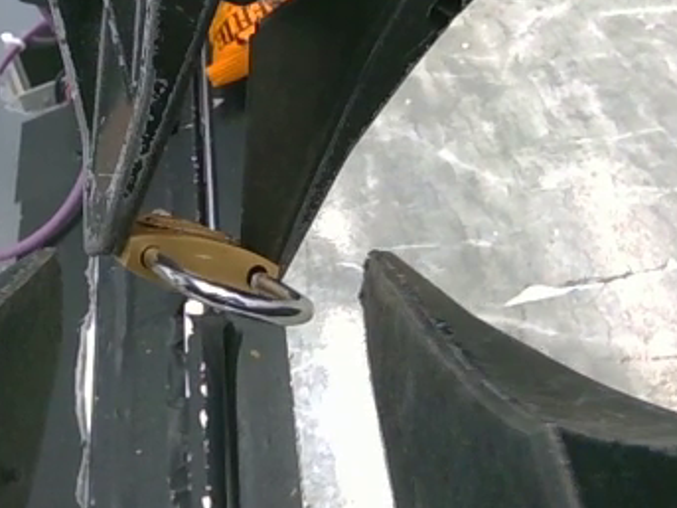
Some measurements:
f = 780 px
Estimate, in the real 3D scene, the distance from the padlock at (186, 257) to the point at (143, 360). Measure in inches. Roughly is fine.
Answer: It comes to 9 in.
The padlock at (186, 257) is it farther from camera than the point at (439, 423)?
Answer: Yes.
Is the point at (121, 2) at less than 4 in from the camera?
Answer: No.
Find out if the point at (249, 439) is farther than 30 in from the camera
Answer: No.
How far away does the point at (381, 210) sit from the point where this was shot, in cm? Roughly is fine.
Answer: Somewhere near 39 cm.
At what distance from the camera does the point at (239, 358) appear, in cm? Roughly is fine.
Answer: The point at (239, 358) sits about 38 cm away.
